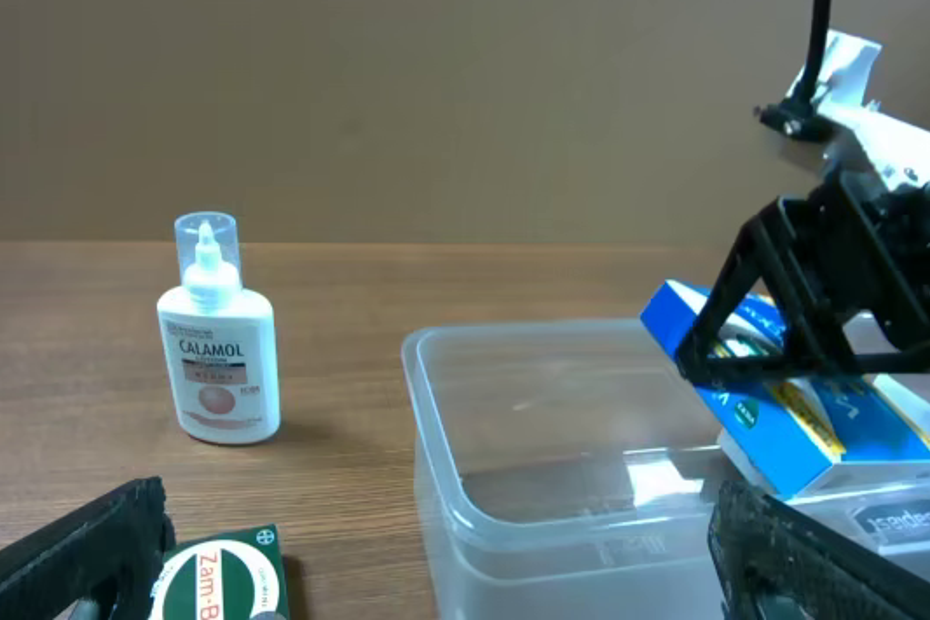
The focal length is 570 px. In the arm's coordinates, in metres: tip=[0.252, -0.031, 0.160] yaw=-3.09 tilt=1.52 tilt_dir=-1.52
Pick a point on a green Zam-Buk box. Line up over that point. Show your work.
Green Zam-Buk box: pixel (222, 578)
Going straight down, the gripper lands: below the picture
Error right in the picture ≈ -0.078 m
Error up in the picture ≈ 0.085 m
Picture right, in the arm's axes = (cos(yaw), sin(yaw)) = (cos(-3.09), sin(-3.09)) = (-0.999, -0.052)
Picture up, in the arm's axes = (-sin(yaw), cos(yaw)) = (0.052, -0.999)
Move = error right × picture right + error up × picture up = -0.078 × (-0.999, -0.052) + 0.085 × (0.052, -0.999) = (0.082, -0.081) m
New position = tip + move = (0.252, -0.031) + (0.082, -0.081) = (0.334, -0.112) m
Distance to move = √(0.082² + (-0.081)²) = 0.115 m
Lined up already (within 0.02 m)? 0.115 ≥ 0.02, so no
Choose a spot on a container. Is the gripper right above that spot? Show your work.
Container: pixel (574, 468)
Going straight down, the gripper lands: below the picture
Error right in the picture ≈ 0.100 m
Error up in the picture ≈ 0.191 m
Picture right, in the arm's axes = (cos(yaw), sin(yaw)) = (cos(-3.09), sin(-3.09)) = (-0.999, -0.052)
Picture up, in the arm's axes = (-sin(yaw), cos(yaw)) = (0.052, -0.999)
Move = error right × picture right + error up × picture up = 0.100 × (-0.999, -0.052) + 0.191 × (0.052, -0.999) = (-0.090, -0.196) m
New position = tip + move = (0.252, -0.031) + (-0.090, -0.196) = (0.162, -0.227) m
Distance to move = √((-0.090)² + (-0.196)²) = 0.216 m
Lined up (within 0.02 m)? 0.216 ≥ 0.02, so no
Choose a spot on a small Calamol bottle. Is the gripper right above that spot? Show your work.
Small Calamol bottle: pixel (215, 315)
Going straight down, the gripper lands: below the picture
Error right in the picture ≈ -0.110 m
Error up in the picture ≈ 0.188 m
Picture right, in the arm's axes = (cos(yaw), sin(yaw)) = (cos(-3.09), sin(-3.09)) = (-0.999, -0.052)
Picture up, in the arm's axes = (-sin(yaw), cos(yaw)) = (0.052, -0.999)
Move = error right × picture right + error up × picture up = -0.110 × (-0.999, -0.052) + 0.188 × (0.052, -0.999) = (0.120, -0.182) m
New position = tip + move = (0.252, -0.031) + (0.120, -0.182) = (0.372, -0.213) m
Distance to move = √(0.120² + (-0.182)²) = 0.218 m
Lined up (within 0.02 m)? 0.218 ≥ 0.02, so no
